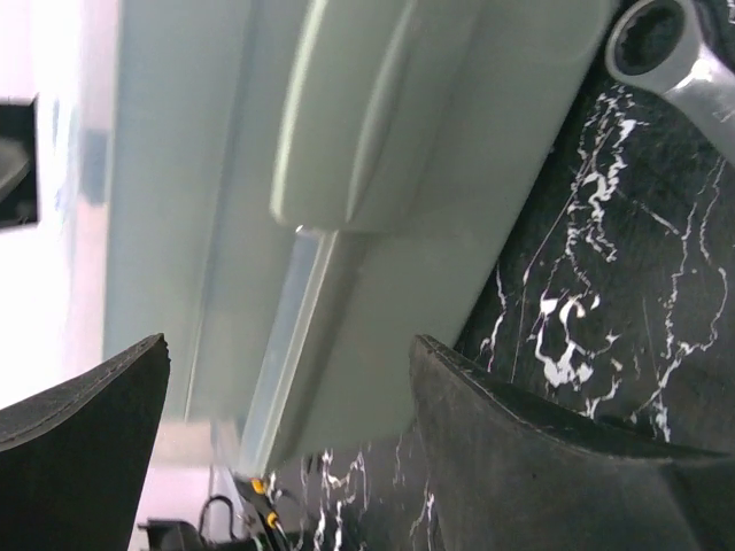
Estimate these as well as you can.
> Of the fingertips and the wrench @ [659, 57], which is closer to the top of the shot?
The wrench @ [659, 57]
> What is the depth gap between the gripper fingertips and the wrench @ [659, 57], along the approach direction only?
Roughly 96 mm
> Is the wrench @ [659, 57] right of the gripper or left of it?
Right
